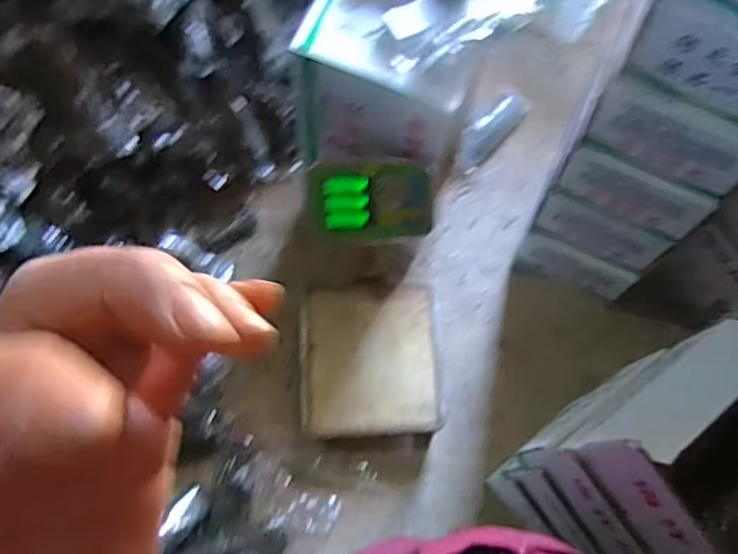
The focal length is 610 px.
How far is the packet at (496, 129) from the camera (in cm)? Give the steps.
Opposite edges: (521, 96), (456, 169)
True size ≈ 25.7 cm
Size in the image = √((521 - 456)² + (169 - 96)²) = 98 px
Distance from the camera = focal length · true size / size in the image = 610 · 25.7 / 98 = 160.0 cm
